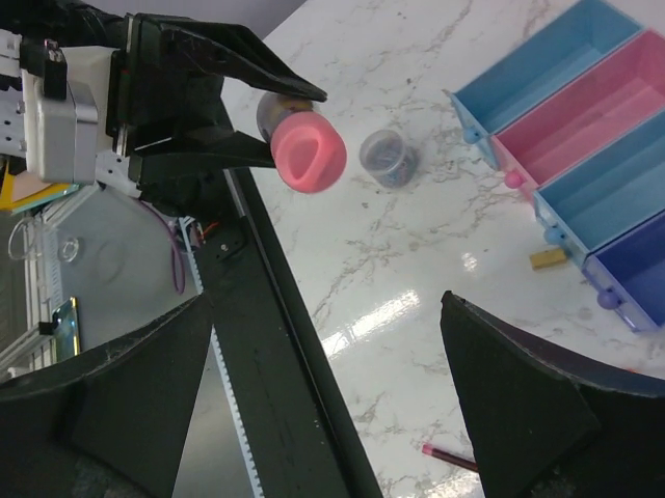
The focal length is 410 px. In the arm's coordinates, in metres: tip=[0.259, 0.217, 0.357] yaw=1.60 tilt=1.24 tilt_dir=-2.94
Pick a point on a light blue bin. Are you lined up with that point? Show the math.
Light blue bin: at (610, 192)
Going straight down, the gripper lands at: (471, 359)
Error right in the picture: about 0.160 m
Error up in the picture: about 0.159 m
Picture right, in the arm's axes = (cos(yaw), sin(yaw)) = (cos(1.60), sin(1.60)) = (-0.029, 1.000)
Picture up, in the arm's axes = (-sin(yaw), cos(yaw)) = (-1.000, -0.029)
Move = error right * picture right + error up * picture up = 0.160 * (-0.029, 1.000) + 0.159 * (-1.000, -0.029) = (-0.164, 0.155) m
Target = tip + move = (0.259, 0.217) + (-0.164, 0.155) = (0.095, 0.372) m
Distance to move = sqrt((-0.164)^2 + 0.155^2) = 0.226 m
Lined up (within 0.02 m)? 0.226 >= 0.02, so no
